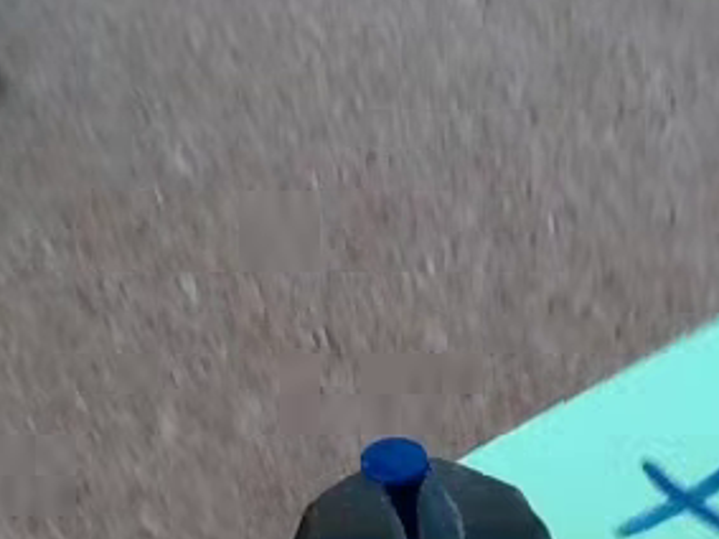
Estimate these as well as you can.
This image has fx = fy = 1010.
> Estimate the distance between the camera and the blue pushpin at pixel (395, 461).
~0.103 meters
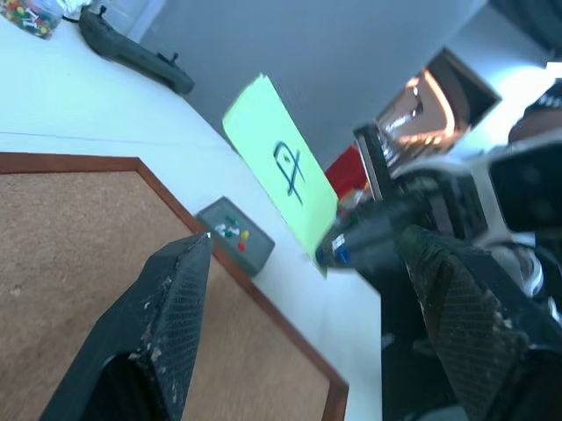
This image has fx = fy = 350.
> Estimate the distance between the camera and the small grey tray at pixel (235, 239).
~0.371 meters
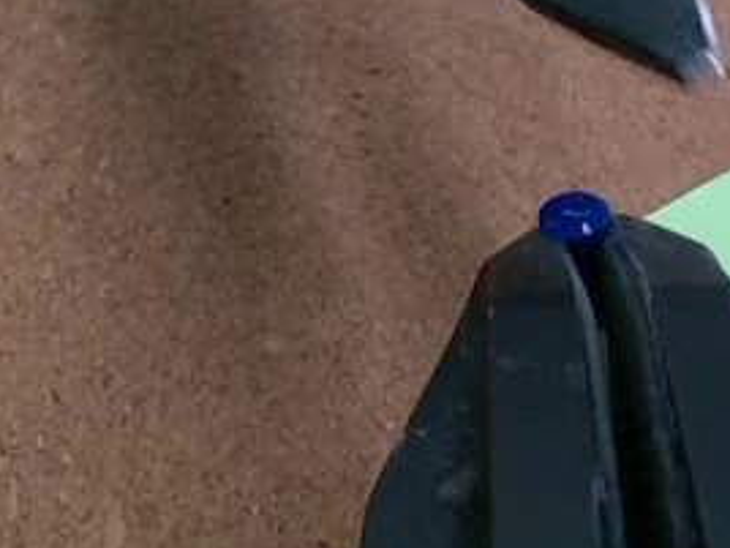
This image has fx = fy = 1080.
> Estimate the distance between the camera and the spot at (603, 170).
~0.274 meters
